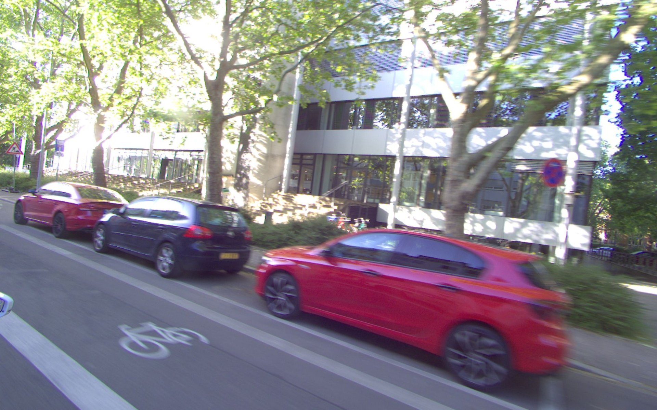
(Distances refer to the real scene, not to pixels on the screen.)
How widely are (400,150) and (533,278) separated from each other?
14731 mm

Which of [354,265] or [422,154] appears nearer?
[354,265]

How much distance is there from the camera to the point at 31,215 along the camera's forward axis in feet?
31.1

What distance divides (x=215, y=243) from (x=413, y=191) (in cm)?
1809

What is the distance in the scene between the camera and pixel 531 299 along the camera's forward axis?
3381mm

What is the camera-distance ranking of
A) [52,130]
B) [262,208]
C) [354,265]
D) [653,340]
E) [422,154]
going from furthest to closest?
[52,130], [422,154], [262,208], [653,340], [354,265]

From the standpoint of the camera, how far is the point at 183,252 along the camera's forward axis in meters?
5.96

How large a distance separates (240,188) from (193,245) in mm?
16856

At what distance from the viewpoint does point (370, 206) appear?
21.9 meters

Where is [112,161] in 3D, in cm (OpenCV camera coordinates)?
(-2658, -621, 4124)

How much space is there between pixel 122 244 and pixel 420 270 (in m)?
6.16

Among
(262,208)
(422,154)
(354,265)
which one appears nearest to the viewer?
(354,265)

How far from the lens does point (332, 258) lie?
14.9 ft

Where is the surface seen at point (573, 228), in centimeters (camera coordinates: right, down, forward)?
(1209, 67, 1676)

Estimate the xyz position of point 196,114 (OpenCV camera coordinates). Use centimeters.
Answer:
(-549, -394, 1393)

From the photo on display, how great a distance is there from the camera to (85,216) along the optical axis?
8.43 meters

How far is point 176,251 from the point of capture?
6.04 m

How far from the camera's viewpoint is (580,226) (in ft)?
54.5

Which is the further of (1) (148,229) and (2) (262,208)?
(2) (262,208)

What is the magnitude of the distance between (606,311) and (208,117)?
11.9 metres

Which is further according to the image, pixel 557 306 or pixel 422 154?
pixel 422 154

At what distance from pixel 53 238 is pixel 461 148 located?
10411 mm

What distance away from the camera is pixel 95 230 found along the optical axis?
774 centimetres
